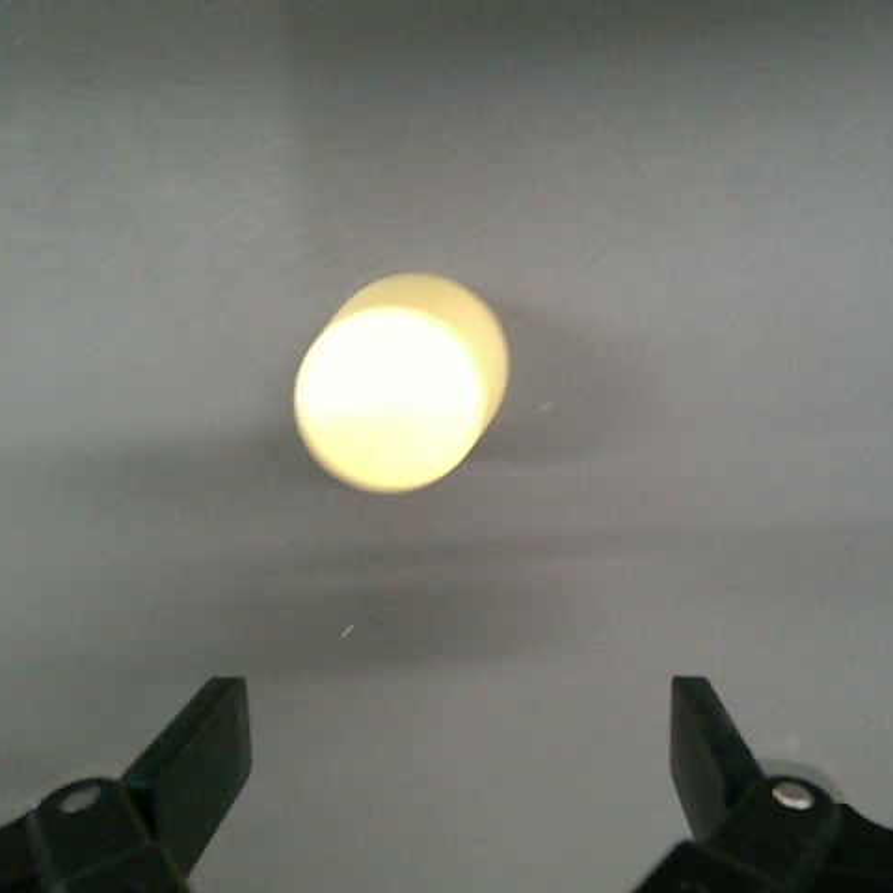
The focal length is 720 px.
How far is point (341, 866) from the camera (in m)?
0.35
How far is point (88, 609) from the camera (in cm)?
32.2
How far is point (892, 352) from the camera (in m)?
0.30
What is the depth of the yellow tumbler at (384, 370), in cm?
21.6
